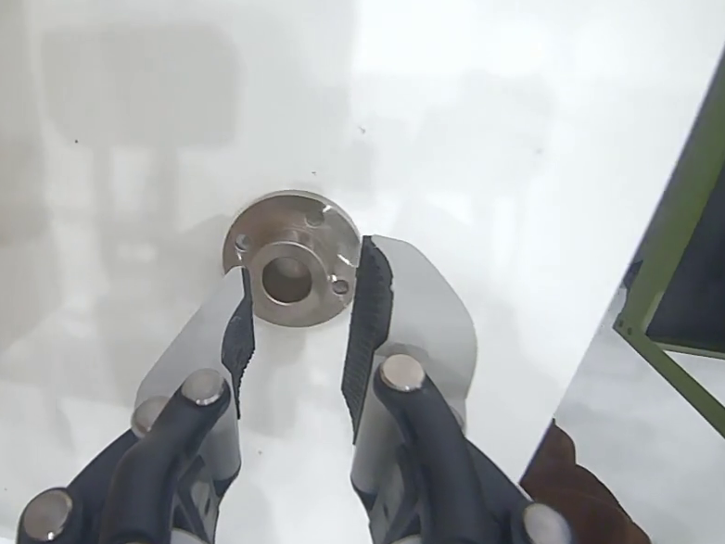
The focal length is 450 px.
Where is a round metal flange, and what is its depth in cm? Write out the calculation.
Location: (296, 242)
Endpoints: (281, 324), (298, 191)
Span in the image = √((298 − 281)² + (324 − 191)²) = 134 px
Physical span ≈ 5.2 cm
Depth = focal length × physical span ÷ span in the image = 450 × 5.2 ÷ 134 = 17.5 cm
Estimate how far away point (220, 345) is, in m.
0.101
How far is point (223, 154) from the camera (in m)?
0.168
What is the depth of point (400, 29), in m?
0.143
